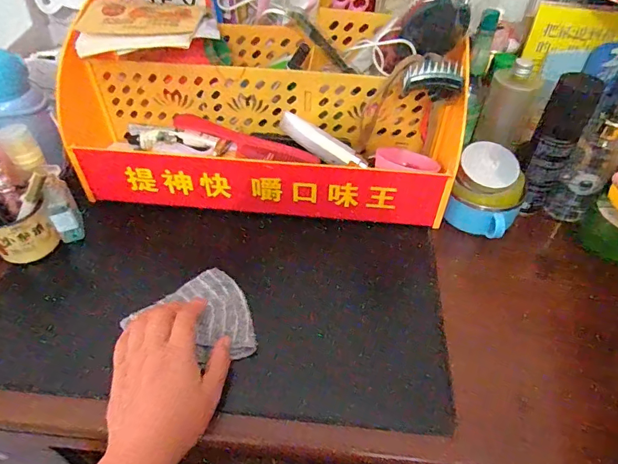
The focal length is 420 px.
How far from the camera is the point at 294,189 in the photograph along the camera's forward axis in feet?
1.818

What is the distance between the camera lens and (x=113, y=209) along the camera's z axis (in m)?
0.609

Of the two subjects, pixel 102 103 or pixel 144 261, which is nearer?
pixel 102 103

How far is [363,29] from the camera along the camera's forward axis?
594 millimetres

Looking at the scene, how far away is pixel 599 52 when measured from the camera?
54.1 centimetres

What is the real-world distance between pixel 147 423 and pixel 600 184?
585 mm

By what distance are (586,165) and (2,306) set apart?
782mm

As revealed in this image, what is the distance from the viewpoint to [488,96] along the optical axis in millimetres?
575

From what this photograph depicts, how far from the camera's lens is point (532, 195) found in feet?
1.923

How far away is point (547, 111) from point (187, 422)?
1.753 ft

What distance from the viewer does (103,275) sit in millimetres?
631

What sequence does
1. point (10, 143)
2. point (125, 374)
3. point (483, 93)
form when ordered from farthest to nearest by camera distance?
point (483, 93) > point (10, 143) > point (125, 374)

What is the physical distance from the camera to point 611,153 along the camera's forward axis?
515mm

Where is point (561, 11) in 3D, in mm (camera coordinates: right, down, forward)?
(327, -286, 536)

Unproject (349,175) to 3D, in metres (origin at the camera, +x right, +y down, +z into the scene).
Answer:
(0.052, -0.073, 0.540)

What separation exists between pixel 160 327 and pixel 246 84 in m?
0.338

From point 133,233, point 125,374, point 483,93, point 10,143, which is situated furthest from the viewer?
point 133,233

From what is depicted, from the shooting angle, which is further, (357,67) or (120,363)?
(357,67)

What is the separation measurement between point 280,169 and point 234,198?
86 mm

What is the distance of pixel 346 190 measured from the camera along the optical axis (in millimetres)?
550

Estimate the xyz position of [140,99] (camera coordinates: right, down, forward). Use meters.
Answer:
(-0.239, -0.188, 0.595)

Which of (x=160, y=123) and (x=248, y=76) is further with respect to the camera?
(x=160, y=123)

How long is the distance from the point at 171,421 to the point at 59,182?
0.314 metres
